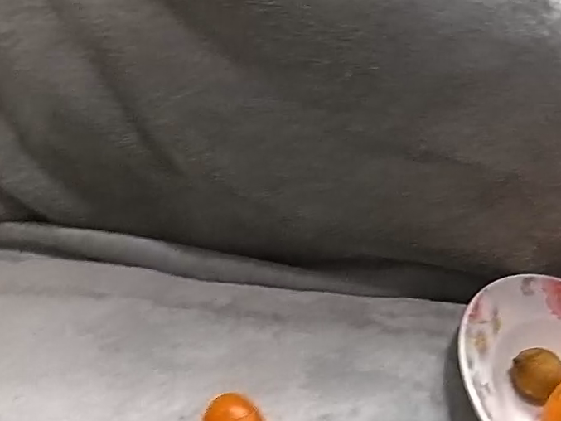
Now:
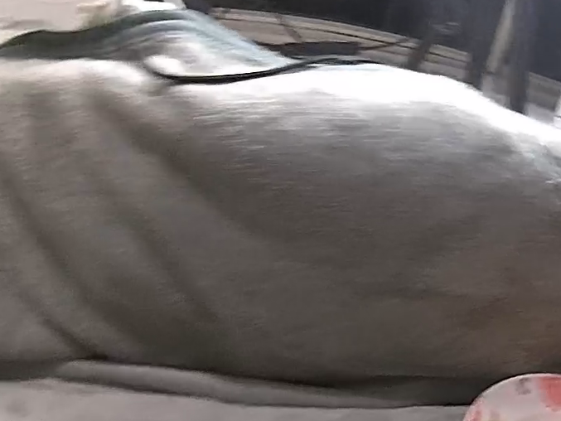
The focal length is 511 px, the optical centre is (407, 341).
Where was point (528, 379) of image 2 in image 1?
[533, 279]
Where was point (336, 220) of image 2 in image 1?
[337, 50]
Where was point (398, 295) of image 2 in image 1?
[399, 154]
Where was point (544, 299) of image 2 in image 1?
out of view
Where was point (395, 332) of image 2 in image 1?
[389, 201]
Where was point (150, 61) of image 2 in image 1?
out of view
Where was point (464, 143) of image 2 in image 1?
out of view
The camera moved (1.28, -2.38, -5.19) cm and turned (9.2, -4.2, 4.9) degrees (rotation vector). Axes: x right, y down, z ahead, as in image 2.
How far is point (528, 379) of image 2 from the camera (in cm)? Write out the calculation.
Match in image 1: (533, 279)
Lens distortion: small
Corrected for the turn = (533, 279) rotated by (-9.2, 4.2, -4.9) degrees = (570, 349)
Shift in x = 570 − 528 = 42 px
Pixels from centre = 570 − 407 = 163 px
Depth = (focal length × move right − pixels from centre × move ahead) / shift = (511 × 1.28 − 163 × (-5.19)) / 42 = (654.08 − (-845.97)) / 42 = 1500.05 / 42 = 35.7 cm
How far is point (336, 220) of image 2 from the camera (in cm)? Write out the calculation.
Match in image 1: (337, 50)
Lens distortion: too large to triangulate
Estimated depth ≈ 25.4 cm
